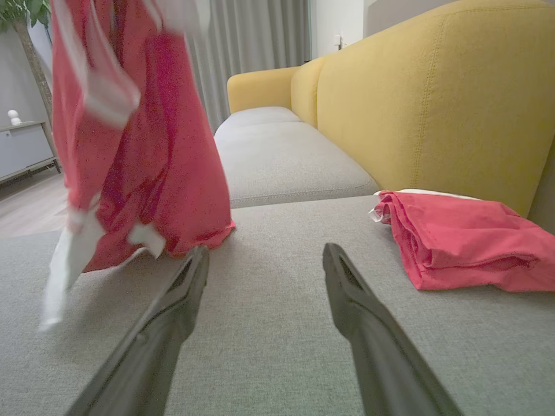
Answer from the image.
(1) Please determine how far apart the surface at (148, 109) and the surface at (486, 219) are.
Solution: 1.1 feet
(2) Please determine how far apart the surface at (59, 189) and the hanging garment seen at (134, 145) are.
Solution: 8.1 feet
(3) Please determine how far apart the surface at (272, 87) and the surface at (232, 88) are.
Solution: 1.2 feet
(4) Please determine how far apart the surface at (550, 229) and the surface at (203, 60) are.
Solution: 11.6 feet
